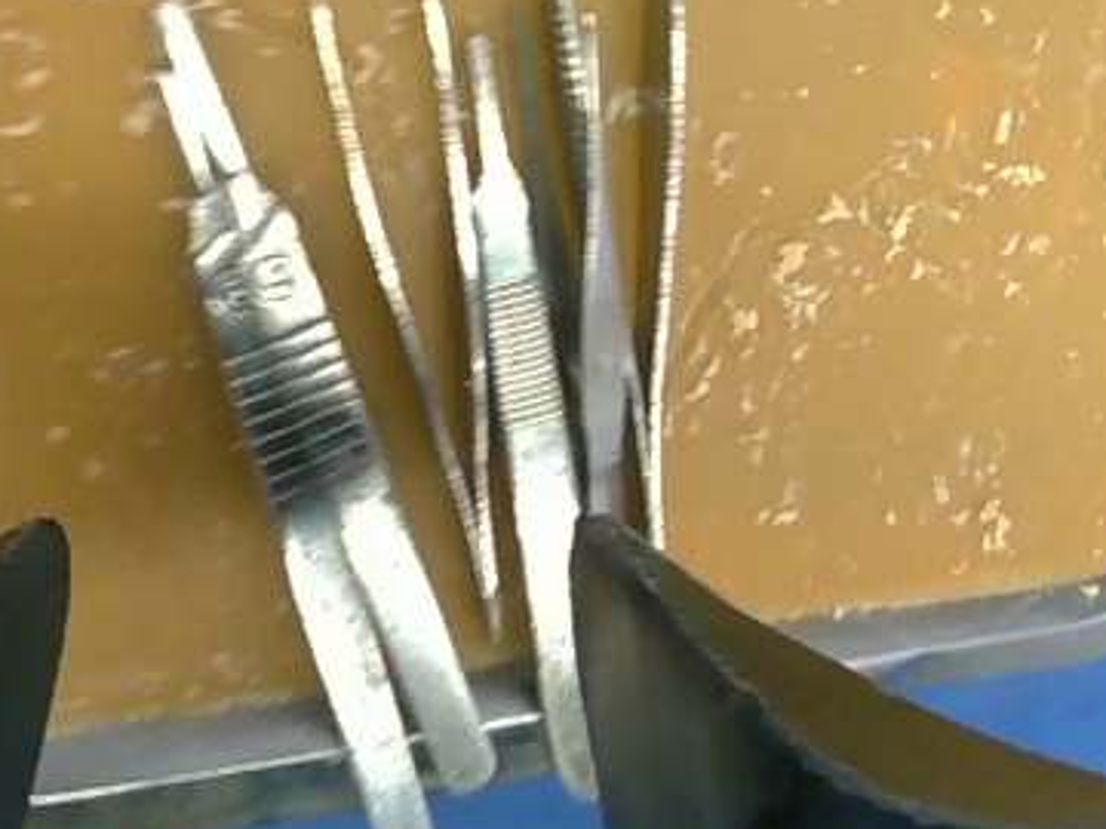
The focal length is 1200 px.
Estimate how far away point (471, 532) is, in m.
0.180
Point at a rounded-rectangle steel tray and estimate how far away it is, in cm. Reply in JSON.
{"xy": [984, 207], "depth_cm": 19.4}
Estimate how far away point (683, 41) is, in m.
0.168
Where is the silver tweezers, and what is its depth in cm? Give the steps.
Position in the image: (305, 422)
Edges: (165, 4), (401, 699)
Size in the image = sqrt((401 - 165)^2 + (699 - 4)^2) = 734 px
Real size ≈ 10.7 cm
Depth = focal length * real size / size in the image = 1200 * 10.7 / 734 = 17.5 cm
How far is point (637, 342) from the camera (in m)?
0.183
